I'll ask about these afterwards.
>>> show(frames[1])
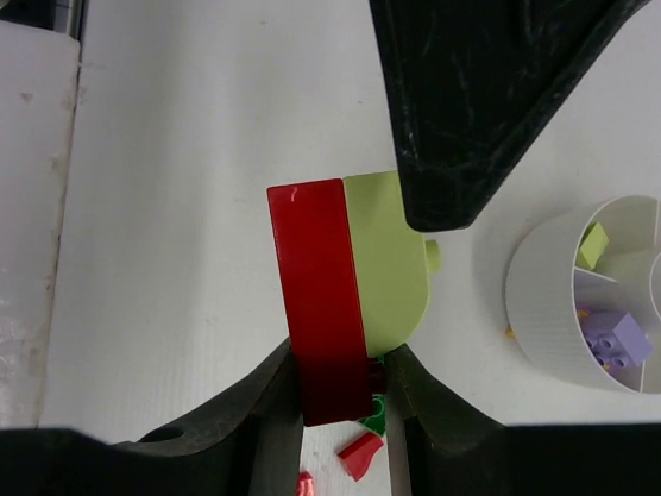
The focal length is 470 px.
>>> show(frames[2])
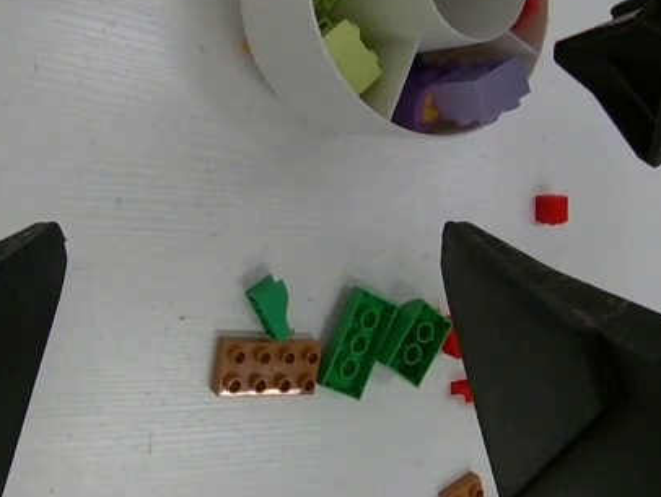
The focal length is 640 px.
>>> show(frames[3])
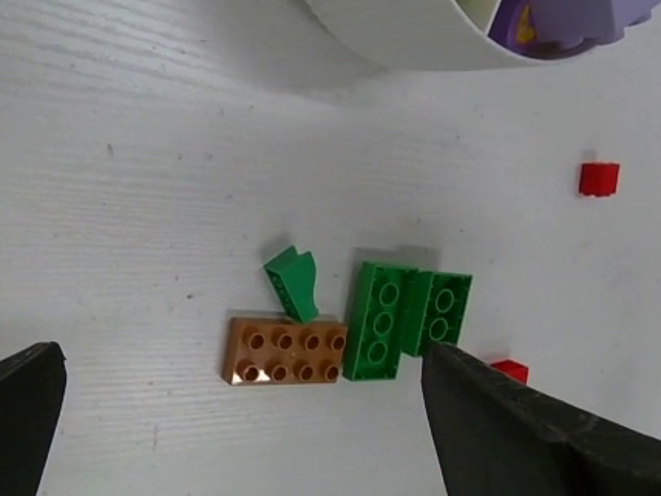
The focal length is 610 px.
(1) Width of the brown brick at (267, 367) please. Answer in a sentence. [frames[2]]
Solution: The brown brick at (267, 367) has a width of 3.2 centimetres.
